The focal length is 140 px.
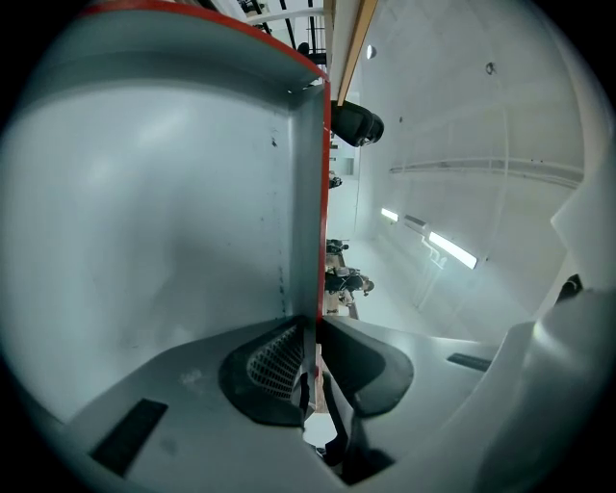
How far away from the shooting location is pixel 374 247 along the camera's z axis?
17.501 feet

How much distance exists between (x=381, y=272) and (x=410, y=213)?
1.990 m

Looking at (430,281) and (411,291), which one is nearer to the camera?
(430,281)

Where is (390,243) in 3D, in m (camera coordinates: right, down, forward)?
(2.705, -0.081, 4.655)

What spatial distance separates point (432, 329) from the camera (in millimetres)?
2069

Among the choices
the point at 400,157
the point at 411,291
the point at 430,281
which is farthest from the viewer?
the point at 400,157

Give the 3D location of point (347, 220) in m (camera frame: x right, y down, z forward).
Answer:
(1.490, -1.000, 5.801)

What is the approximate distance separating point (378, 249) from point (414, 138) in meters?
3.897

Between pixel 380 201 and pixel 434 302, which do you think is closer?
pixel 434 302

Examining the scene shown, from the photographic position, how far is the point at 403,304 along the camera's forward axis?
2.759 meters

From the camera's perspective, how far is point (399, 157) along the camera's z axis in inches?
160.16

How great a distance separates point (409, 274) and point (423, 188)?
2352 millimetres

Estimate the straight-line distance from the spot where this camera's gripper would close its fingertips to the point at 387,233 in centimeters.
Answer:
553.0

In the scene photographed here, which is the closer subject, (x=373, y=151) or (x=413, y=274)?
(x=413, y=274)

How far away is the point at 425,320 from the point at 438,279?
0.867 meters

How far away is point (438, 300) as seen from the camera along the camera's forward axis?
2306 millimetres

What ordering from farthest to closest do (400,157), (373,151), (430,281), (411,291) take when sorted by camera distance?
(373,151) → (400,157) → (411,291) → (430,281)

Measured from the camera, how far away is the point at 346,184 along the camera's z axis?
5289 mm

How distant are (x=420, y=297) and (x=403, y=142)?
4645 millimetres

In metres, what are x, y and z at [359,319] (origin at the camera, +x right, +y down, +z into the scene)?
(0.932, 1.430, 2.580)

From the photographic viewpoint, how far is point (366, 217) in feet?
18.703

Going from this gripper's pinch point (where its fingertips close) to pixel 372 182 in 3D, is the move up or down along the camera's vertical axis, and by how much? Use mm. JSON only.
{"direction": "up", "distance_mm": 2494}

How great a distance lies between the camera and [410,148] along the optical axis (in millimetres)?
3434

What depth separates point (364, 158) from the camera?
4849mm

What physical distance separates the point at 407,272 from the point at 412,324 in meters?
1.605

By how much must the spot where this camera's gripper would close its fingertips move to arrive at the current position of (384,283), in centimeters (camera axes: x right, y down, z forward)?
(187.1, 92.7, 335.5)
